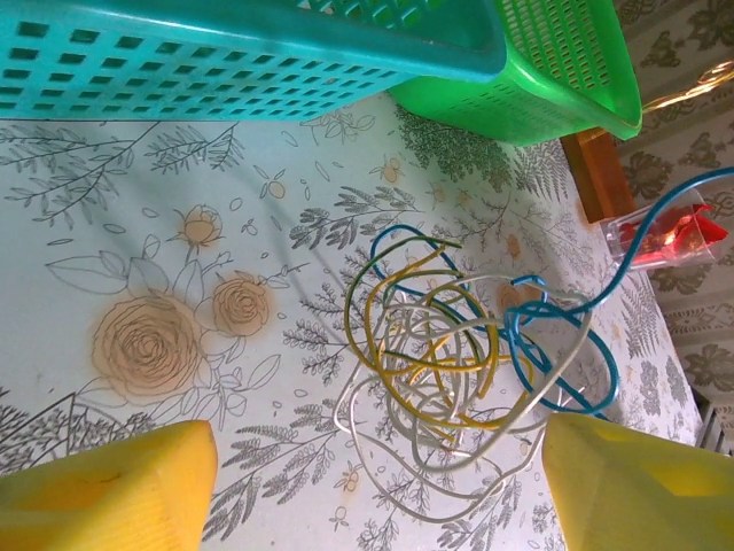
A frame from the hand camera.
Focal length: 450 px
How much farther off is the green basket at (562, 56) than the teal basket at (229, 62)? 27 centimeters
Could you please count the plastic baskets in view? Two baskets.
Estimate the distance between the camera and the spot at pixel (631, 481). 6 centimeters
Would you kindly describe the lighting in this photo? The lighting is uneven, with the table fairly bright and softer shadows near the containers.
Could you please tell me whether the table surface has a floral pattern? Yes, it does.
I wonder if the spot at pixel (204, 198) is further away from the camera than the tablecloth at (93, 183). yes
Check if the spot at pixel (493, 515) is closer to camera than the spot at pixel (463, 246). yes
